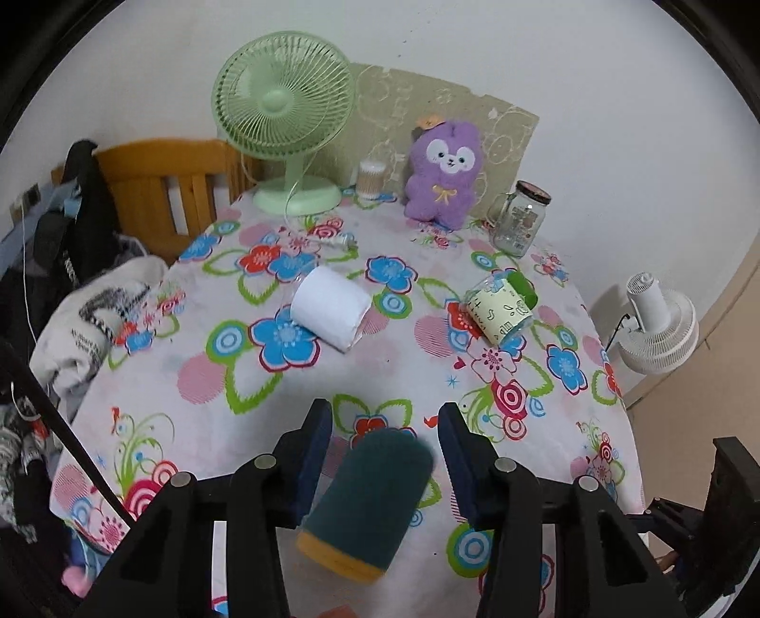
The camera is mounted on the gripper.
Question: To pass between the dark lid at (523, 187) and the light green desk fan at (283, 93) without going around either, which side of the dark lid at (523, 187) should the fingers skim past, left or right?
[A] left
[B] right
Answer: A

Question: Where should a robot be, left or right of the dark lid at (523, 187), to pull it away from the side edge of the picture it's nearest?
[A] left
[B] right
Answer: A

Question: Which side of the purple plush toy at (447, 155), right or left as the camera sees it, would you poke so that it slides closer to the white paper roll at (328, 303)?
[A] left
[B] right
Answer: B

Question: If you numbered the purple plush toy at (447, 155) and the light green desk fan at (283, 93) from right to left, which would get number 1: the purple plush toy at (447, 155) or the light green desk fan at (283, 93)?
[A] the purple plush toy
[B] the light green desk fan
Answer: A

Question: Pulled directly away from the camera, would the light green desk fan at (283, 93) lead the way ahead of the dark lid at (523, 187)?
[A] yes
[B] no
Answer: B

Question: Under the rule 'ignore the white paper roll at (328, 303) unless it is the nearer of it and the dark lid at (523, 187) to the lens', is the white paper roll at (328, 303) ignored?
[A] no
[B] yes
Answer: A

